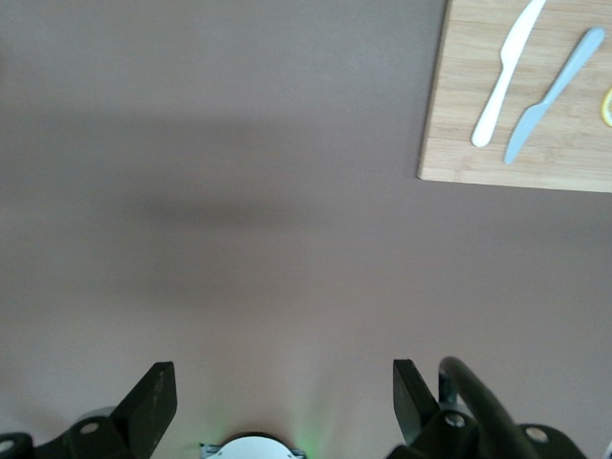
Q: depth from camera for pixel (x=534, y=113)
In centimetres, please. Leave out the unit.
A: 45.9
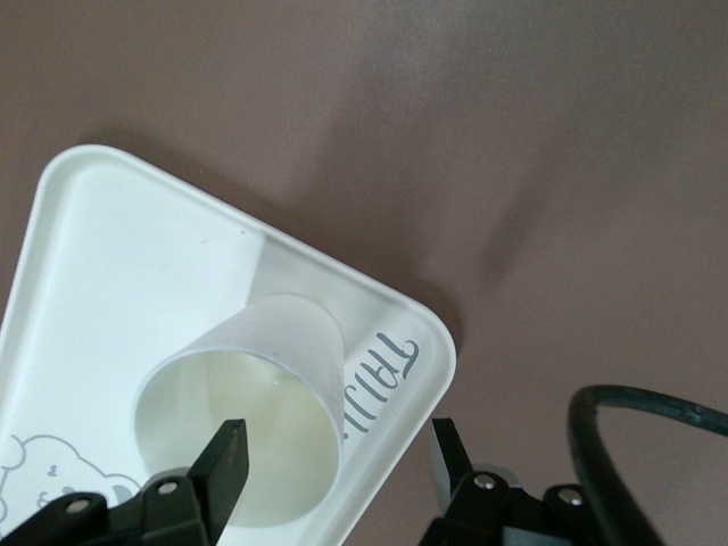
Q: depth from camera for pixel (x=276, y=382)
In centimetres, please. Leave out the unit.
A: 23.5
